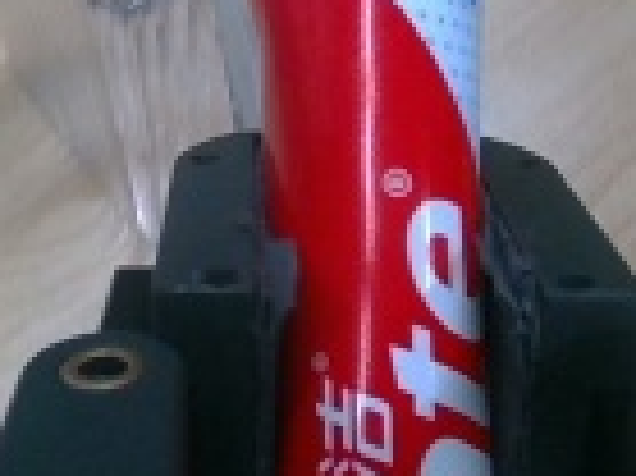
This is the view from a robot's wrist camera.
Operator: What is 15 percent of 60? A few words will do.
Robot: It's 9
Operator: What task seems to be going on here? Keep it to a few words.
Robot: Gripping a toothpaste tube
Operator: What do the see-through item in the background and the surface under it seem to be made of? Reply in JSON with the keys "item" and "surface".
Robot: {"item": "clear plastic or glass", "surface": "wood or a wood-look material"}
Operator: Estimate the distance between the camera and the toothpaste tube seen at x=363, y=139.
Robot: 9 cm.
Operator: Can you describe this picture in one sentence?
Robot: A shiny red tube with white lettering sits between the dark jaws of a gripper, with a clear object and a pale surface behind it.
